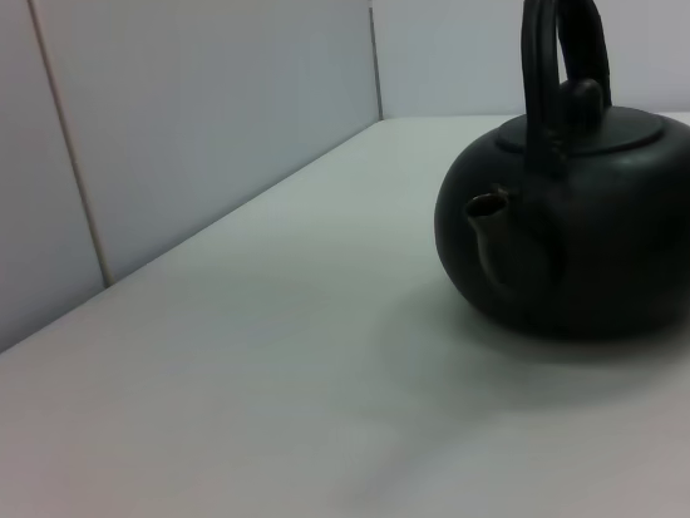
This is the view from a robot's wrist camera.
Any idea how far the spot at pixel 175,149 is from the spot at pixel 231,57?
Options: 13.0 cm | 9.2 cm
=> 9.2 cm
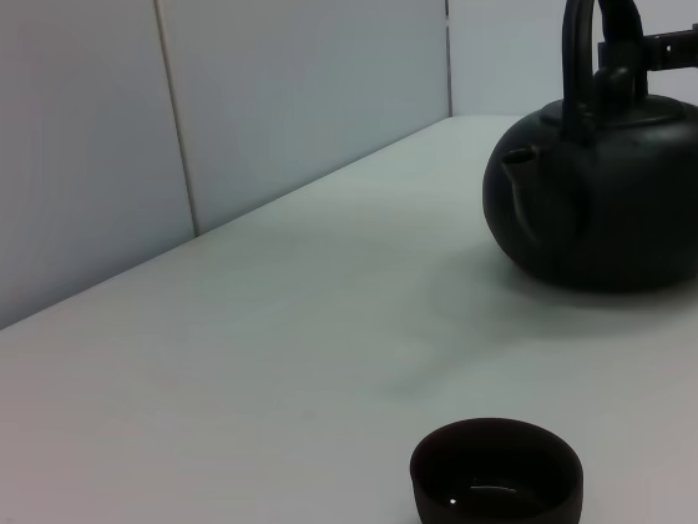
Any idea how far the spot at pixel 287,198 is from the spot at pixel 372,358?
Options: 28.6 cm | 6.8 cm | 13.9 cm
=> 28.6 cm
